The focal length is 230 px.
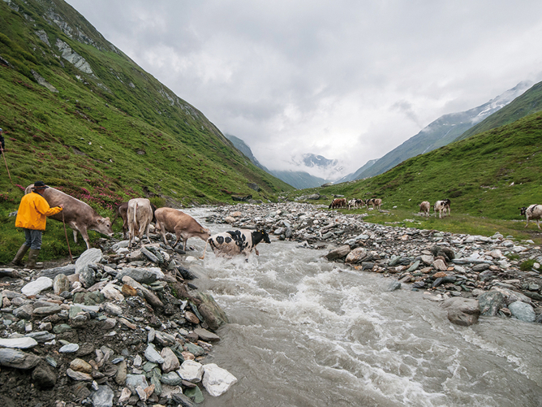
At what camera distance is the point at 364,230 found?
67.6 ft

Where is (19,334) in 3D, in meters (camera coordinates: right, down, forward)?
(-4.44, 2.30, 3.93)

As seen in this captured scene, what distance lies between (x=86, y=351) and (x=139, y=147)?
2589 inches

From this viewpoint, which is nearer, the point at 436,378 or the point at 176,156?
the point at 436,378

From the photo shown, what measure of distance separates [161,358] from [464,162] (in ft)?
206

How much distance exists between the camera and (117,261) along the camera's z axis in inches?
336

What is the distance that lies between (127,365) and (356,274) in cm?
1122

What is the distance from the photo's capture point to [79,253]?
32.5 ft

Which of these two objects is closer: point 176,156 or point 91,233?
point 91,233

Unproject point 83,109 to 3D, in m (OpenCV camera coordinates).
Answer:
(-48.15, -24.18, 57.63)

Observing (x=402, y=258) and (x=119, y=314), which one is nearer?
(x=119, y=314)

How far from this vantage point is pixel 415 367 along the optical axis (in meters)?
6.13

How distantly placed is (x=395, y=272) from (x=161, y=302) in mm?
11728

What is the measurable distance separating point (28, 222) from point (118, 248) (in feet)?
11.9

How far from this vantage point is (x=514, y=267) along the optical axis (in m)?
10.9

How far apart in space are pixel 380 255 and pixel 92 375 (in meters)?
14.7

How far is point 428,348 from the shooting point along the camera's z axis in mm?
6849

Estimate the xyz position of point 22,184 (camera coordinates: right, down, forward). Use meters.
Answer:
(-16.35, -1.27, 14.67)

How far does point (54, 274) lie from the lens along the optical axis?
6452 mm

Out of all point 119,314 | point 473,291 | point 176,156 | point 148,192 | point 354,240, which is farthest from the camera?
point 176,156

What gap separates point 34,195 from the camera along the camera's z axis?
24.0ft

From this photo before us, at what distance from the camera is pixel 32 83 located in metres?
47.9

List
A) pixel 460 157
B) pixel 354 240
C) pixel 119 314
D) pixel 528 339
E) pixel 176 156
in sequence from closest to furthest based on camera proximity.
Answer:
pixel 119 314 < pixel 528 339 < pixel 354 240 < pixel 460 157 < pixel 176 156
